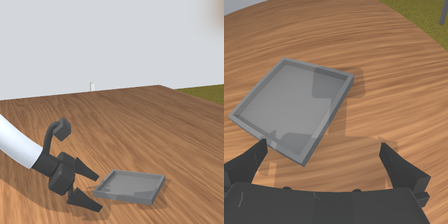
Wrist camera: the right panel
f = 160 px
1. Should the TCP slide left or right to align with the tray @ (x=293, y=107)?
Relative to my fingers, the tray @ (x=293, y=107) is on my left.
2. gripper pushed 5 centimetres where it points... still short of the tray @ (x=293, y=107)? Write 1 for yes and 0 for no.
1
